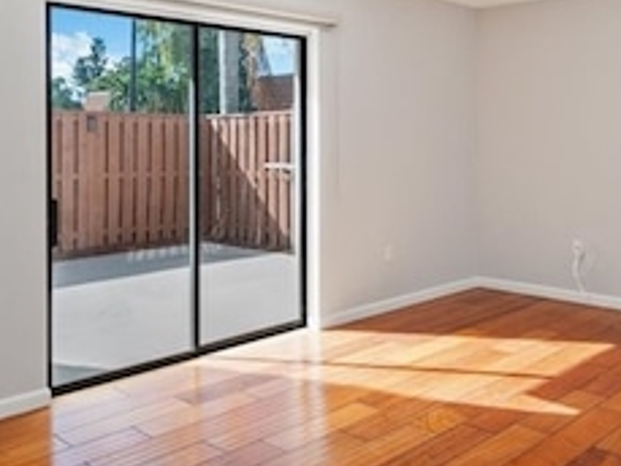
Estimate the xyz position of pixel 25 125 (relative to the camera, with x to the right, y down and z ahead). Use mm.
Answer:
(-1285, -508, 3430)

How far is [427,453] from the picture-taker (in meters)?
2.97

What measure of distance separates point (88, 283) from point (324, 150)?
1.63 metres

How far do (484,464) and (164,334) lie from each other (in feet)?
6.98

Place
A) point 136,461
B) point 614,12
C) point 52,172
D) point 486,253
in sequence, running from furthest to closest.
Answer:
point 486,253
point 614,12
point 52,172
point 136,461

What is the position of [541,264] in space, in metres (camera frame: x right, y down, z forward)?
(1.80, 0.22, 5.57)

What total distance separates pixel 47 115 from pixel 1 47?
1.23ft

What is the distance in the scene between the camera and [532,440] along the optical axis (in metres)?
3.05

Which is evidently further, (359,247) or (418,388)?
(359,247)

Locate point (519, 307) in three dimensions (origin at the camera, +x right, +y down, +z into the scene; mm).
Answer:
(1525, 517, 5253)

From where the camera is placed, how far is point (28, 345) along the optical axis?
11.6 feet

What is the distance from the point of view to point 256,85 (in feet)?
14.9

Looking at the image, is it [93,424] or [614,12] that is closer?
[93,424]

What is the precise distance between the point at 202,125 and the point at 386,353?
1687 mm

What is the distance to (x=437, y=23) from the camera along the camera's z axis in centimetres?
541

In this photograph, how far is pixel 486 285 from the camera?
592 cm

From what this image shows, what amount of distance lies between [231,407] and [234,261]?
1454mm

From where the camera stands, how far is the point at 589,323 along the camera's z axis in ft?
15.6

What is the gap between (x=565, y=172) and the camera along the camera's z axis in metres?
5.31

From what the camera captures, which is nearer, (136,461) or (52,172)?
(136,461)

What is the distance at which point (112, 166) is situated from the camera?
12.9ft

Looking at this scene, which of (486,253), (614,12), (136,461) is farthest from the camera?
(486,253)

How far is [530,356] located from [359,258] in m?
1.39
